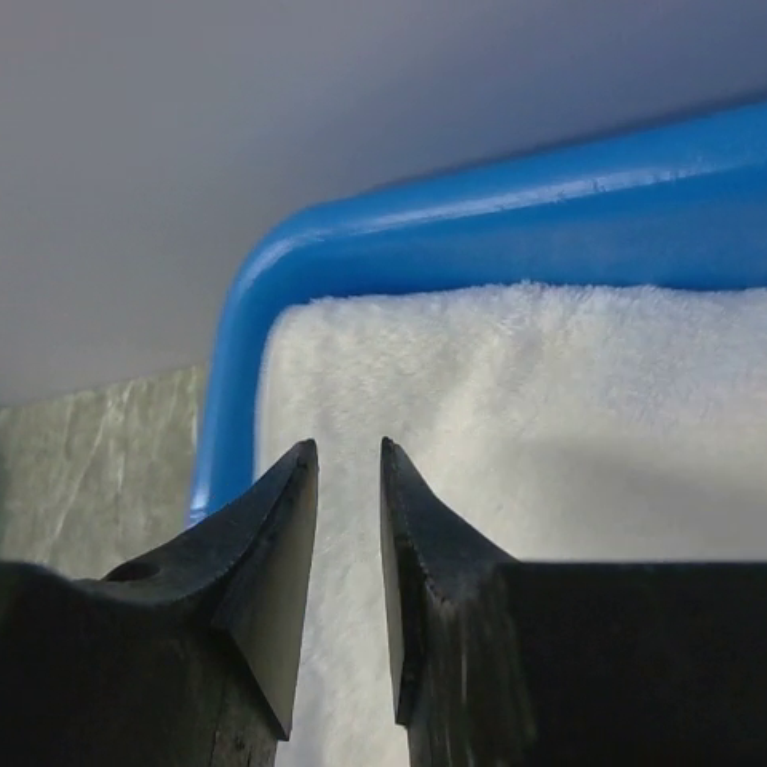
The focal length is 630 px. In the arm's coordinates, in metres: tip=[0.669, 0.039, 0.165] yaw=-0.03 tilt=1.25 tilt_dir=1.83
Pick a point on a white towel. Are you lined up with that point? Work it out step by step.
White towel: at (588, 422)
Where the gripper would land if lowered straight down: (468, 477)
Gap right in the picture ≈ 0.039 m
Gap up in the picture ≈ 0.011 m
Picture right, in the arm's axes = (cos(yaw), sin(yaw)) = (cos(-0.03), sin(-0.03)) = (1.000, -0.030)
Picture up, in the arm's axes = (-sin(yaw), cos(yaw)) = (0.030, 1.000)
Move = gap right × picture right + gap up × picture up = 0.039 × (1.000, -0.030) + 0.011 × (0.030, 1.000) = (0.039, 0.010) m
New position = tip + move = (0.669, 0.039) + (0.039, 0.010) = (0.708, 0.049) m
Length of the move = √(0.039² + 0.010²) = 0.040 m
Lined up (within 0.02 m)? 0.040 ≥ 0.02, so no
